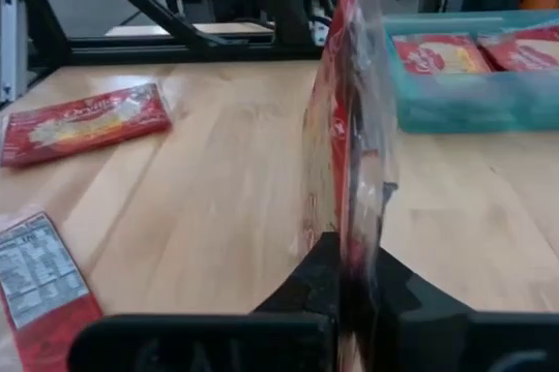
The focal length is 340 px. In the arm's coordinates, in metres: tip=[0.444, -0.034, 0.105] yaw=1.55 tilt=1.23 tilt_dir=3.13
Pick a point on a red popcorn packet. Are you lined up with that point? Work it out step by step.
Red popcorn packet: at (51, 132)
Going straight down, the gripper lands: below the picture
Offset right in the picture ≈ -0.279 m
Offset up in the picture ≈ 0.228 m
Picture right, in the arm's axes = (cos(yaw), sin(yaw)) = (cos(1.55), sin(1.55)) = (0.021, 1.000)
Picture up, in the arm's axes = (-sin(yaw), cos(yaw)) = (-1.000, 0.021)
Move = offset right × picture right + offset up × picture up = -0.279 × (0.021, 1.000) + 0.228 × (-1.000, 0.021) = (-0.234, -0.274) m
Goal = tip + move = (0.444, -0.034) + (-0.234, -0.274) = (0.210, -0.308) m
Distance to move = √((-0.234)² + (-0.274)²) = 0.360 m
Lined up (within 0.02 m)? 0.360 ≥ 0.02, so no
